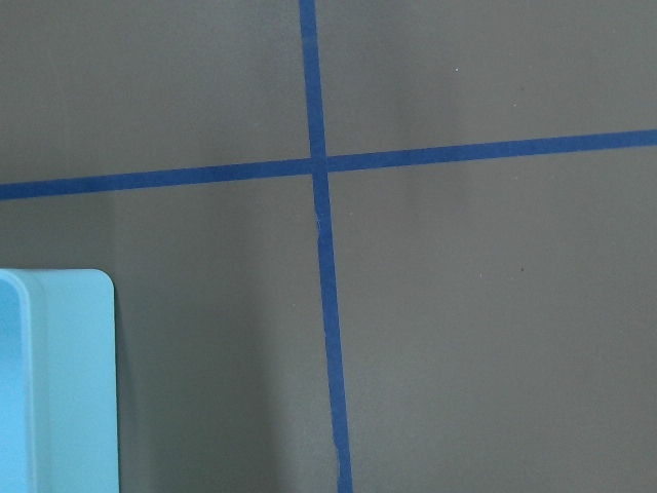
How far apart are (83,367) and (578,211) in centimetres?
31.9

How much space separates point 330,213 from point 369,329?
81mm

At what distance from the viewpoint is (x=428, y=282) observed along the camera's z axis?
0.32 metres

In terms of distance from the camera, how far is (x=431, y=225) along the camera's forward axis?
1.029 ft

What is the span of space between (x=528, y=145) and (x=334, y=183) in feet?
0.43

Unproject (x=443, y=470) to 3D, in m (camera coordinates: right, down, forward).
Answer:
(0.077, 0.152, 0.318)

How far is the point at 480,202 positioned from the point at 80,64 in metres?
0.28

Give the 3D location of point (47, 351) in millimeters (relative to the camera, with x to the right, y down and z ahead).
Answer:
(-133, 51, 223)

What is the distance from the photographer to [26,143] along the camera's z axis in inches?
12.25

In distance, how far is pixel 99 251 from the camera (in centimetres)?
31.3

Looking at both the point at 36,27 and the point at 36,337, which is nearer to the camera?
the point at 36,337

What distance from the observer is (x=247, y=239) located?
12.34 inches

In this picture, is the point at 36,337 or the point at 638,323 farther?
the point at 638,323

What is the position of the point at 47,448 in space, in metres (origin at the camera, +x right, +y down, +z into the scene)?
(-0.132, 0.096, 0.222)

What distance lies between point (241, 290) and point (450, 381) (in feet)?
0.50

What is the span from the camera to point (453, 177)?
313 millimetres

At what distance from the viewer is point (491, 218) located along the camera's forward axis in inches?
12.34

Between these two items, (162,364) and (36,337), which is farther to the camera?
(162,364)

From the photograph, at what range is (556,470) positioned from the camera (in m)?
0.32

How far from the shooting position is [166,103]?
311 mm
